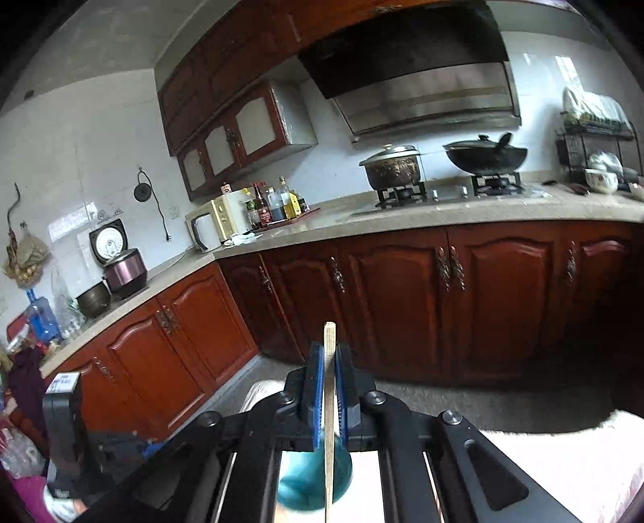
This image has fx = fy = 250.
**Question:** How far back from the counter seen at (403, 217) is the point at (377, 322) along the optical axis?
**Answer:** approx. 0.268 metres

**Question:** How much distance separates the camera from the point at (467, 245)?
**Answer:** approx. 0.652 metres

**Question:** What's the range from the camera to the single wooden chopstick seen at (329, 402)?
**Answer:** approx. 0.113 metres

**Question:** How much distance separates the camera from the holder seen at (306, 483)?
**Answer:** approx. 0.258 metres

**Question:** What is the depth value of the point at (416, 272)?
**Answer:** approx. 0.784 metres

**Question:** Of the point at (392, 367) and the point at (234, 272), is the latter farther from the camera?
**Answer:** yes

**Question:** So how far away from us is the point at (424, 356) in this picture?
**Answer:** approx. 0.929 metres

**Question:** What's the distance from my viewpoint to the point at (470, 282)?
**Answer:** approx. 0.696 metres

